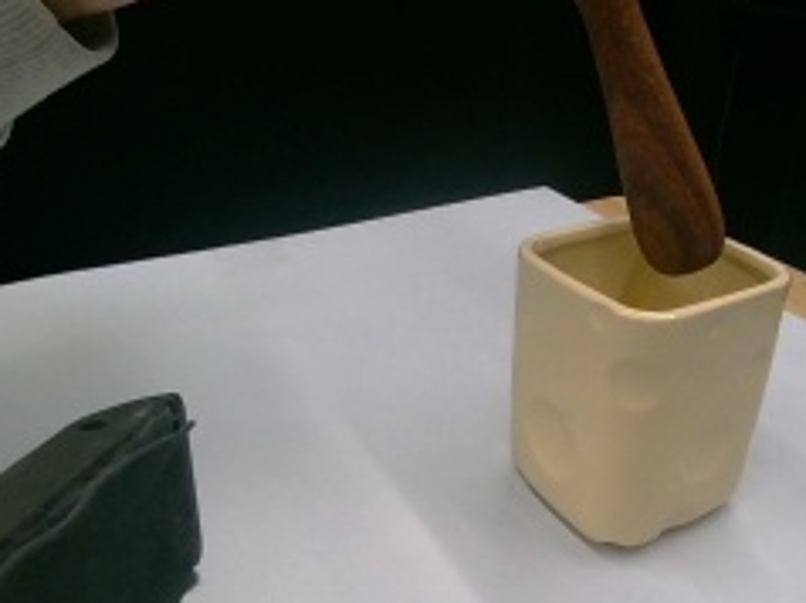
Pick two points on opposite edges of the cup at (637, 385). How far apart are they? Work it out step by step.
Actual span ≈ 9.6 cm
Edges: (513, 359), (755, 411)
Span in pixels = √((755 - 513)² + (411 - 359)²) = 248 px
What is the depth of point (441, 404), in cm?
38.2
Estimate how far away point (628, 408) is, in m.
0.25
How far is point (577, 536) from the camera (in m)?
0.30
